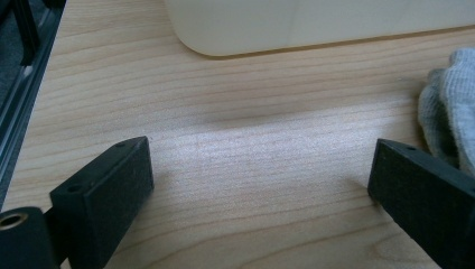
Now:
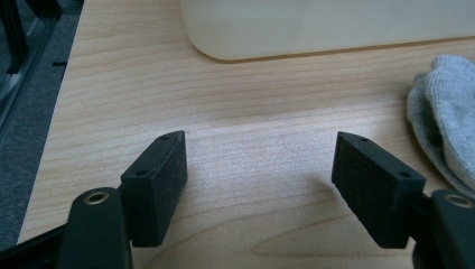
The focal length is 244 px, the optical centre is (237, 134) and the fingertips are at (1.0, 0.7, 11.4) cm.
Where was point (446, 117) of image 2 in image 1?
[463, 124]
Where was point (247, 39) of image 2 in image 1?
[236, 33]
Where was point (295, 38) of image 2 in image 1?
[291, 30]
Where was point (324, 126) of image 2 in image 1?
[322, 130]
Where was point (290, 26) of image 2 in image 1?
[285, 17]
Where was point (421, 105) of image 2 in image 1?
[435, 108]
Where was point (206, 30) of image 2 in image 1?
[190, 24]
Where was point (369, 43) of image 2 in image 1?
[377, 33]
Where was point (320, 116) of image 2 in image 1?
[318, 118]
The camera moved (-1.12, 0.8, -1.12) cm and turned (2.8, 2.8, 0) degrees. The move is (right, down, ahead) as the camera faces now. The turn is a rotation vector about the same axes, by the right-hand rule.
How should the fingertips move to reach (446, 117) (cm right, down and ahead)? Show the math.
Match in image 1: (463, 124)
Lens distortion: small
With the camera's turn undone = (463, 124) rotated by (-2.8, -2.8, 0) degrees = (442, 136)
Disparity in y = 136 - 117 = 19 px
Pixels from centre = 136 - 134 = 2 px
Depth = (focal length * move down - pixels from centre * move ahead) / disparity = (244 * 0.8 - 2 * (-1.12)) / 19 = (195.2 - (-2.24)) / 19 = 197.44 / 19 = 10.4 cm
Right of the camera = (x - centre x) * depth / focal length = (446 - 237) * 10.4 / 244 = 8.9 cm
Down from the camera = (y - centre y) * depth / focal length = (117 - 134) * 10.4 / 244 = -0.7 cm
From the fingertips = (right, down, depth) - fingertips = (8.9, -0.7, 10.4) - (1.0, 0.7, 11.4) = (7.9, -1.4, -1.0) cm
If I closed now, would that point be between the fingertips? no
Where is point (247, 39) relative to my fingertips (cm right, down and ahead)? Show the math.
Match in image 1: (236, 33)
Lens distortion: small
With the camera's turn undone = (236, 33) rotated by (-2.8, -2.8, 0) degrees = (224, 47)
Disparity in x = 224 - 247 = -23 px
Pixels from centre = 224 - 237 = -13 px
Depth = (focal length * move right - pixels from centre * move ahead) / disparity = (244 * (-1.12) - (-13) * (-1.12)) / (-23) = (-273.28 - 14.56) / (-23) = -287.84 / (-23) = 12.5 cm
Right of the camera = (x - centre x) * depth / focal length = (247 - 237) * 12.5 / 244 = 0.5 cm
Down from the camera = (y - centre y) * depth / focal length = (39 - 134) * 12.5 / 244 = -4.9 cm
From the fingertips = (right, down, depth) - fingertips = (0.5, -4.9, 12.5) - (1.0, 0.7, 11.4) = (-0.5, -5.6, 1.1) cm
If I closed now, would that point be between the fingertips? no
